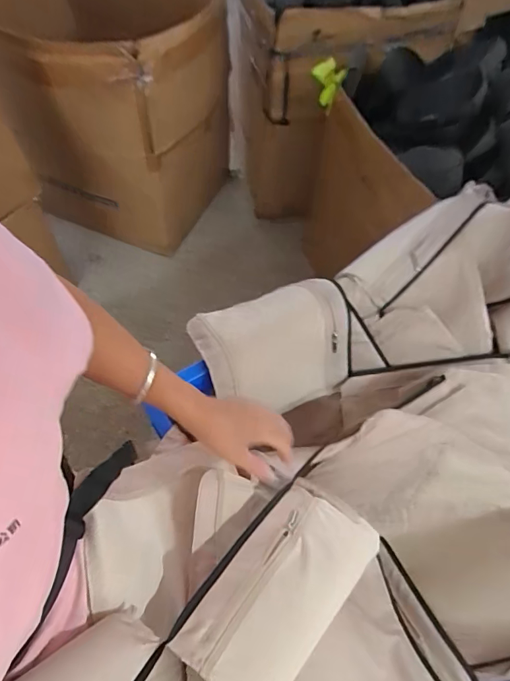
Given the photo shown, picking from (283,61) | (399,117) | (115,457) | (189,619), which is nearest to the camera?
(189,619)

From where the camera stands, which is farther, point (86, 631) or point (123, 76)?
point (123, 76)

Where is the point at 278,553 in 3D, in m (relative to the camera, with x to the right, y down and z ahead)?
(0.027, 0.253, 0.488)

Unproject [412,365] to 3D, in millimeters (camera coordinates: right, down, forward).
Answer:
(279, 54, 817)

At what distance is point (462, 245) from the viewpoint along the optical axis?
84.2cm

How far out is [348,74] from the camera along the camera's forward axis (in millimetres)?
1146

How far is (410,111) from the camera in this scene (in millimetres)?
1053

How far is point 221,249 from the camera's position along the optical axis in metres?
1.518

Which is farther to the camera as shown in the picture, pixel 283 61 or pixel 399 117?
pixel 283 61

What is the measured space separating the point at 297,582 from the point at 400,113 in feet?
3.242

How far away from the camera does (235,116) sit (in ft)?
5.012

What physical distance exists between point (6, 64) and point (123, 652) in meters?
1.277

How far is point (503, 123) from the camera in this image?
3.101 ft

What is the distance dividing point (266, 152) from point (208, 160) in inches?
7.70

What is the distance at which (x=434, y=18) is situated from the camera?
3.969 feet

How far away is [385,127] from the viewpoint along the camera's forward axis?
107.8 cm

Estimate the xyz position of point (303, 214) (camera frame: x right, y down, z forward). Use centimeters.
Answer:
(14.6, -38.2, 149.6)

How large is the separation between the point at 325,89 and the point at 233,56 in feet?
1.251

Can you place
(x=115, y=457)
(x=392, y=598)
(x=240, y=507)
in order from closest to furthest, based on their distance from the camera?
1. (x=115, y=457)
2. (x=240, y=507)
3. (x=392, y=598)

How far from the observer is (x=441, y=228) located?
2.731ft

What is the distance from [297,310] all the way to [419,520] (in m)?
0.407

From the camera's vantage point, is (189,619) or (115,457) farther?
(115,457)

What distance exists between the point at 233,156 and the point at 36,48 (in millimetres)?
712
